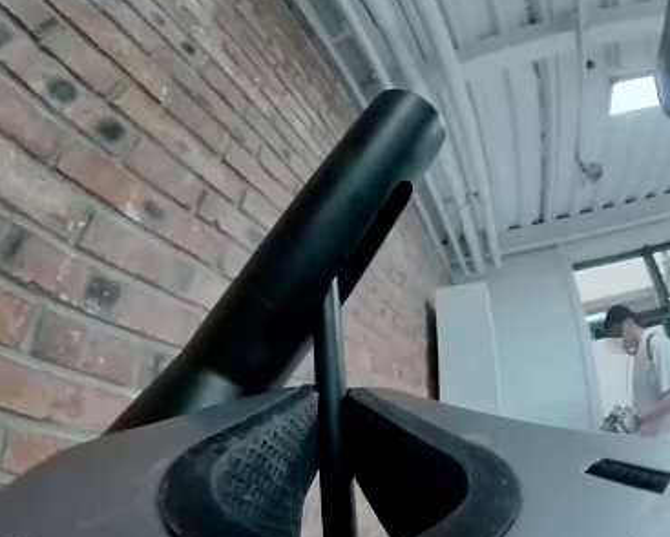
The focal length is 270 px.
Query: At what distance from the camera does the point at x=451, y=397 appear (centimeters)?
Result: 112.1cm
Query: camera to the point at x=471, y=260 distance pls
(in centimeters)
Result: 226.5cm
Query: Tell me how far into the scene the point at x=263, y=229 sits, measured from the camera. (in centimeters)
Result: 47.8cm
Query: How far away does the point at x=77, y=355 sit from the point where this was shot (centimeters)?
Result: 20.6cm
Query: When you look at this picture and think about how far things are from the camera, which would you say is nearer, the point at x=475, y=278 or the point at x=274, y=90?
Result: the point at x=274, y=90
